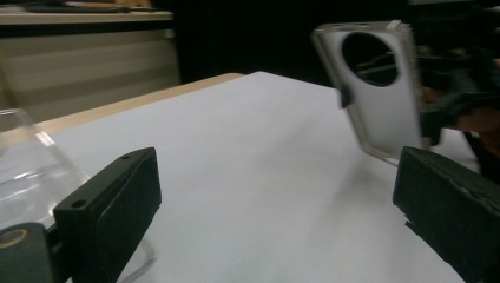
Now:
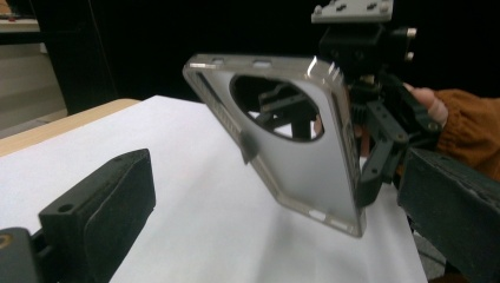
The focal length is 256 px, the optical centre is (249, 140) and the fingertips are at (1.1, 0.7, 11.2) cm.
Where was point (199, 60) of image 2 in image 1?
[321, 27]
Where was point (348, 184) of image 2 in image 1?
[414, 117]
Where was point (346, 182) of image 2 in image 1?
[413, 116]
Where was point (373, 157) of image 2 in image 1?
[440, 101]
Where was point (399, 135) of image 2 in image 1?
[469, 89]
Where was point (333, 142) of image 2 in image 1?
[404, 80]
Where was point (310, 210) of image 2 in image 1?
[388, 157]
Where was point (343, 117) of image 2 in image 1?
[411, 59]
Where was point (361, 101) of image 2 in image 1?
[446, 69]
